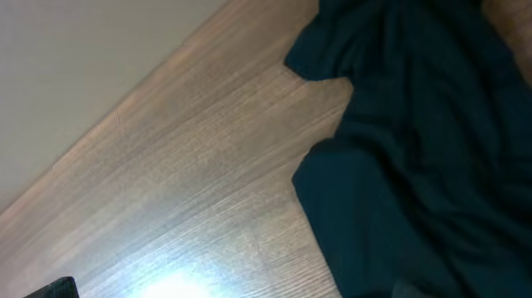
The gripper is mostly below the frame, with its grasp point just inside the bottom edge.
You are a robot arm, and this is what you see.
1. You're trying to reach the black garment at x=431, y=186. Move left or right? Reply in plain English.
I'm going with right.
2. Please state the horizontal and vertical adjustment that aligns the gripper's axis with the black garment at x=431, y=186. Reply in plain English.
Go 0.158 m right and 0.050 m down.
